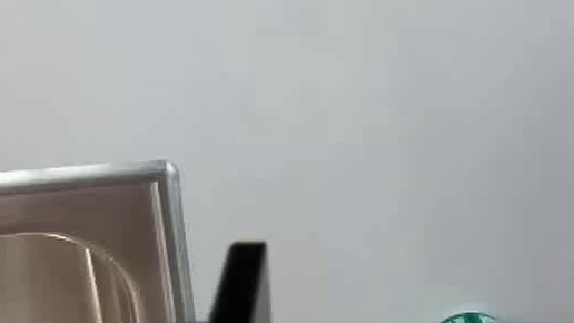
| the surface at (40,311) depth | 52.5 cm. |
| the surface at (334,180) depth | 43.6 cm. |
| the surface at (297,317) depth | 46.2 cm. |
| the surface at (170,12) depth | 40.0 cm. |
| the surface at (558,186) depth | 44.5 cm. |
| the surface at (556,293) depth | 46.8 cm. |
